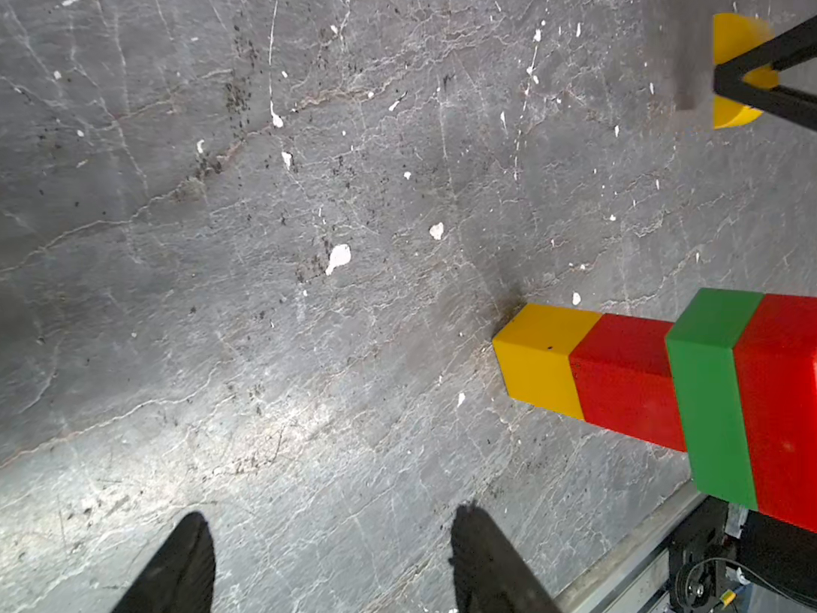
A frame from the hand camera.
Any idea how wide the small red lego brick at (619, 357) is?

Somewhere near 36 mm.

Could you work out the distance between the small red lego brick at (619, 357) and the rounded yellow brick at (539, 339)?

It comes to 35 mm.

